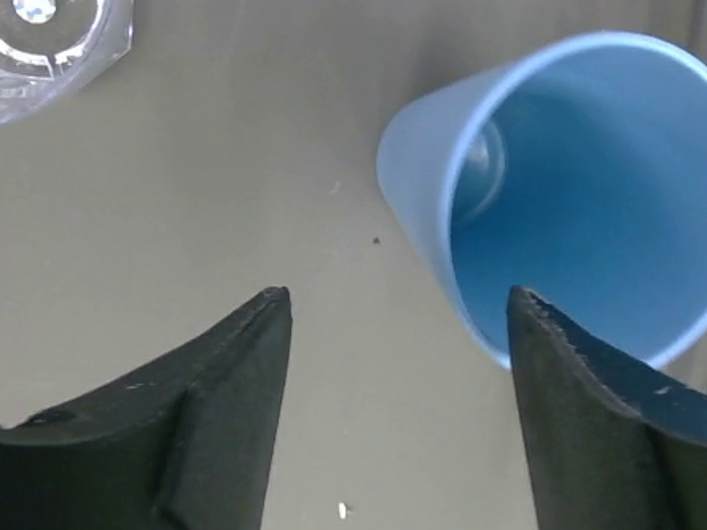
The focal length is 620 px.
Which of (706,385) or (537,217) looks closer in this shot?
(537,217)

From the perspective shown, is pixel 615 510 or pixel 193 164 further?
pixel 193 164

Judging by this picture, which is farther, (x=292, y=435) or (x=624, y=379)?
(x=292, y=435)

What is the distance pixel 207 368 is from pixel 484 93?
0.280ft

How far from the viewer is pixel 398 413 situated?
11.59 inches

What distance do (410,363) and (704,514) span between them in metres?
0.24

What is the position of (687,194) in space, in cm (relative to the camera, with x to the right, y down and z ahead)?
(9.4, -2.0, 16.7)

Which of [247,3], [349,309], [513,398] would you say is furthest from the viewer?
[513,398]

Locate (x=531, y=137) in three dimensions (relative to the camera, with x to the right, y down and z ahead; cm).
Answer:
(7.2, -5.2, 24.5)

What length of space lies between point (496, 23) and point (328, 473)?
0.22 meters

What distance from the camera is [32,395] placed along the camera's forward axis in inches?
10.33

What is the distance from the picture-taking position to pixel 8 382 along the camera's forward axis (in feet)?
0.85

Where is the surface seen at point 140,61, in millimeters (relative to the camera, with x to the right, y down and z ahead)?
(-81, -78, 236)

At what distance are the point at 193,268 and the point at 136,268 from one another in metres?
0.02

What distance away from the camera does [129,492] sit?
0.218 ft

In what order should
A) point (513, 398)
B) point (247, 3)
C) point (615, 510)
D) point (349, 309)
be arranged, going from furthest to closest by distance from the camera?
1. point (513, 398)
2. point (349, 309)
3. point (247, 3)
4. point (615, 510)

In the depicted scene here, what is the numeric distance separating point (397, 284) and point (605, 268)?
0.10 metres

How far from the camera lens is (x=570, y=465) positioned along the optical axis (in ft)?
0.31

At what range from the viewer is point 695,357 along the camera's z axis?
0.32m

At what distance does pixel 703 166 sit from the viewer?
0.524ft

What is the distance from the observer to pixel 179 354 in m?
0.11

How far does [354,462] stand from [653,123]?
20.2 centimetres

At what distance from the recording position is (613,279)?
0.606ft
